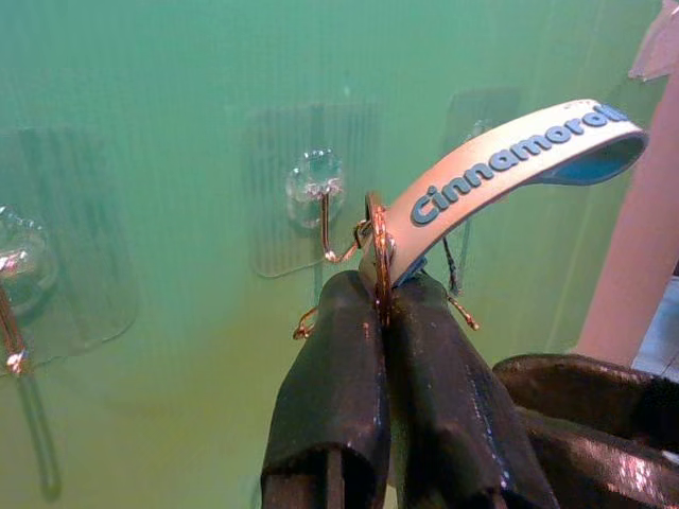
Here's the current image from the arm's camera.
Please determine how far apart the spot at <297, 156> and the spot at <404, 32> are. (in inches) 2.4 inches
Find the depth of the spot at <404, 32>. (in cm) 15.3 centimeters
